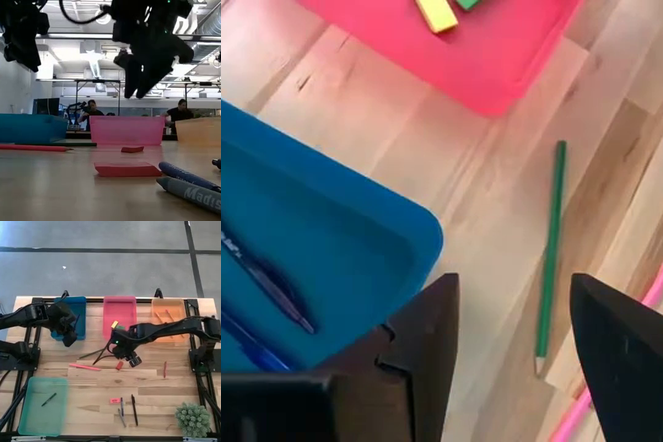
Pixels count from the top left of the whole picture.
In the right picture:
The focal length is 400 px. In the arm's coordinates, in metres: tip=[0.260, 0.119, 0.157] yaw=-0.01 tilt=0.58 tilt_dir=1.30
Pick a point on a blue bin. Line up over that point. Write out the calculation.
Blue bin: pixel (261, 195)
Going straight down, the gripper lands at: (458, 304)
Error right in the image ~ -0.134 m
Error up in the image ~ 0.070 m
Image right, in the arm's axes = (cos(yaw), sin(yaw)) = (cos(-0.01), sin(-0.01)) = (1.000, -0.010)
Image up, in the arm's axes = (-sin(yaw), cos(yaw)) = (0.010, 1.000)
Move = error right * image right + error up * image up = -0.134 * (1.000, -0.010) + 0.070 * (0.010, 1.000) = (-0.133, 0.071) m
Target = tip + move = (0.260, 0.119) + (-0.133, 0.071) = (0.127, 0.190) m
Distance to move = sqrt((-0.133)**2 + 0.071**2) = 0.151 m
Already lined up (within 0.02 m)? 0.151 >= 0.02, so no
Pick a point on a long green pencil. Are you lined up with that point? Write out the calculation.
Long green pencil: pixel (550, 251)
Going straight down, the gripper lands at: (458, 304)
Error right in the image ~ 0.068 m
Error up in the image ~ 0.038 m
Image right, in the arm's axes = (cos(yaw), sin(yaw)) = (cos(-0.01), sin(-0.01)) = (1.000, -0.010)
Image up, in the arm's axes = (-sin(yaw), cos(yaw)) = (0.010, 1.000)
Move = error right * image right + error up * image up = 0.068 * (1.000, -0.010) + 0.038 * (0.010, 1.000) = (0.068, 0.037) m
Target = tip + move = (0.260, 0.119) + (0.068, 0.037) = (0.328, 0.156) m
Distance to move = sqrt(0.068**2 + 0.037**2) = 0.077 m
Lined up (within 0.02 m)? 0.077 >= 0.02, so no
